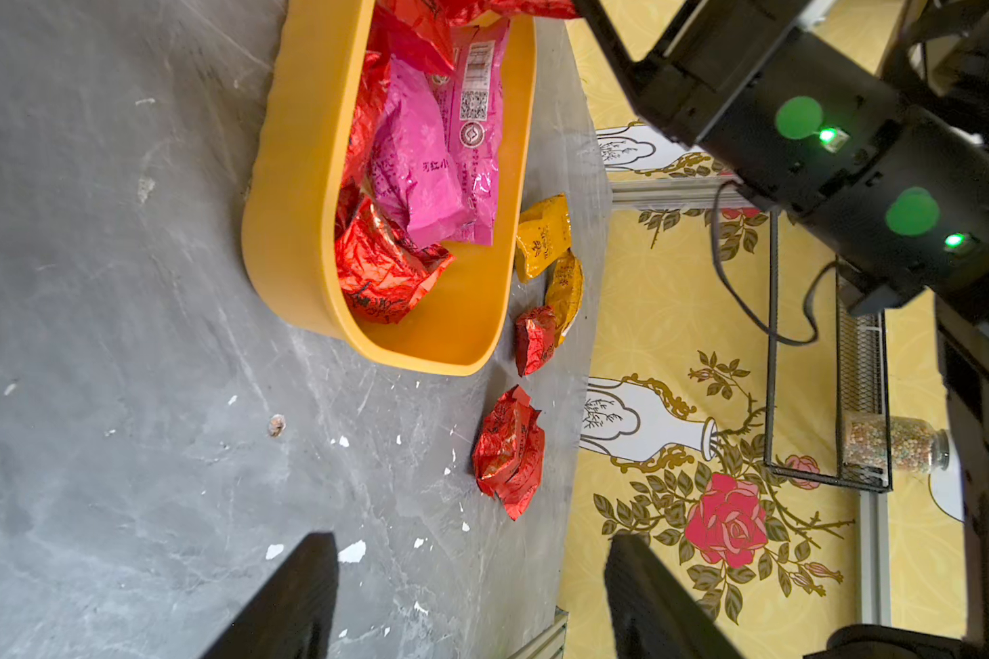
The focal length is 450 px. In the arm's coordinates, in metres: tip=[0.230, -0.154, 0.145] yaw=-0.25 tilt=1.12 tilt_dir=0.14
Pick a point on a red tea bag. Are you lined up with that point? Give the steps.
Red tea bag: pixel (513, 439)
Spot straight below the gripper: (112, 432)
Offset right in the image ≈ 0.292 m
Offset up in the image ≈ -0.103 m
Image right, in the arm's axes = (cos(yaw), sin(yaw)) = (cos(-0.25), sin(-0.25)) = (0.969, -0.247)
Image up, in the arm's axes = (-sin(yaw), cos(yaw)) = (0.247, 0.969)
Move = offset right × image right + offset up × image up = 0.292 × (0.969, -0.247) + (-0.103) × (0.247, 0.969) = (0.258, -0.172) m
New position = tip + move = (0.230, -0.154) + (0.258, -0.172) = (0.488, -0.326) m
Distance to move = √(0.258² + (-0.172)²) = 0.310 m
Lined up (within 0.02 m)? 0.310 ≥ 0.02, so no
